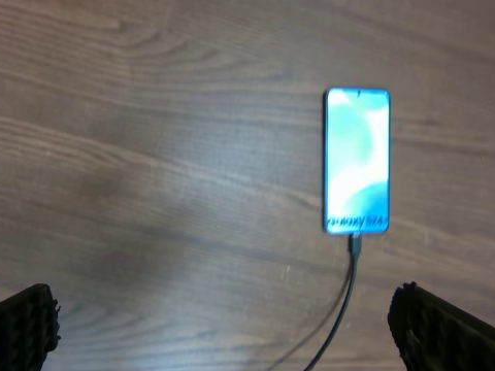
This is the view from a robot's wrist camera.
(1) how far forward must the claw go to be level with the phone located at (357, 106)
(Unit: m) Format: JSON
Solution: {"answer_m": 0.294}
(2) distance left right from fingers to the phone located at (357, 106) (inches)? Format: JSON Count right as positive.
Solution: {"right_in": 6.0}
